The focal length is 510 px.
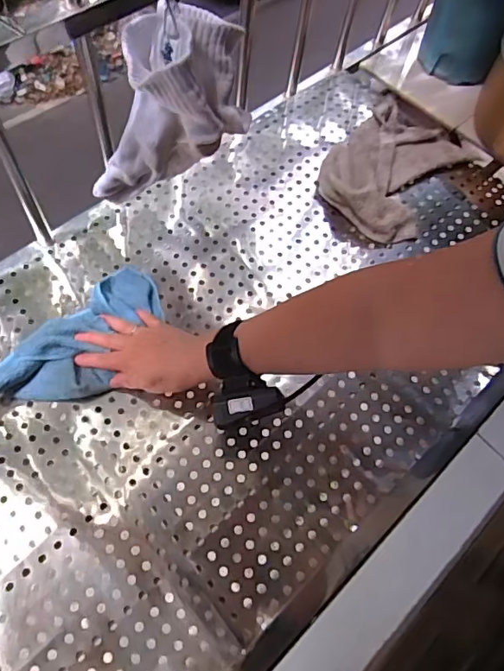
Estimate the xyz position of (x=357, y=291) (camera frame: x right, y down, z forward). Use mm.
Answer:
(90, -39, 437)

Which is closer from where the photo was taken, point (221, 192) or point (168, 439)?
point (168, 439)

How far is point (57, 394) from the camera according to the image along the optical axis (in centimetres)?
56.7

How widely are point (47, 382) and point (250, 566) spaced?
0.953 feet

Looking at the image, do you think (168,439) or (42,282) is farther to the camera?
(42,282)

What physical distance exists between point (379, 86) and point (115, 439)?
2.291 ft

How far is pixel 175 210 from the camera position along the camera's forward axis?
0.699 m

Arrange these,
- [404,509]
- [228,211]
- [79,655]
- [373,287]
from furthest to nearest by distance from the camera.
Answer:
1. [228,211]
2. [404,509]
3. [79,655]
4. [373,287]

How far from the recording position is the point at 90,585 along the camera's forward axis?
506 millimetres

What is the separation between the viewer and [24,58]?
1.507 ft

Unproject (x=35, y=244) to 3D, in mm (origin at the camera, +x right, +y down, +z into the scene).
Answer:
(-288, -121, 655)

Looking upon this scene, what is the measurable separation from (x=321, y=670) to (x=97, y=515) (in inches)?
10.04

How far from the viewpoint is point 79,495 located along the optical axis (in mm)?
536

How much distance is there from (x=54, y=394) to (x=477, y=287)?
0.444 metres

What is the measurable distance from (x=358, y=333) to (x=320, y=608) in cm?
27.6

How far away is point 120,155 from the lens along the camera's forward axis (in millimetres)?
468

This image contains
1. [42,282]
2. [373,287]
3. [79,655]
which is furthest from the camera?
[42,282]

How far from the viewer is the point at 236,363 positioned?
1.638 ft

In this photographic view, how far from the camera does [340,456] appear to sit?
0.581 m

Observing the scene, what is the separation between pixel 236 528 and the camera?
541mm

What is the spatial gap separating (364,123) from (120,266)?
1.438 feet

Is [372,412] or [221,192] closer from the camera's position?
[372,412]

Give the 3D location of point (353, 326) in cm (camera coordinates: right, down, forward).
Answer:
(8.6, -0.9, 43.9)
